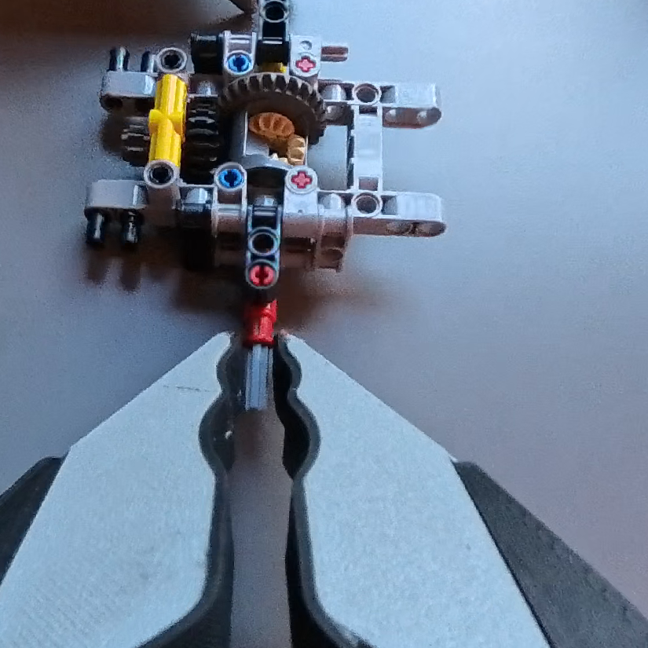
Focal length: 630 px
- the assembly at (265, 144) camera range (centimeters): 15.9
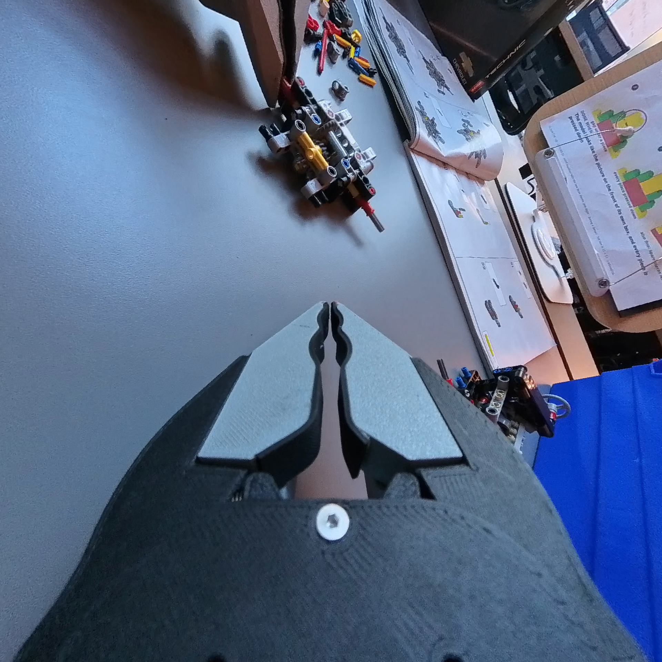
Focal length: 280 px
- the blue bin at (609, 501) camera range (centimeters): 20.6
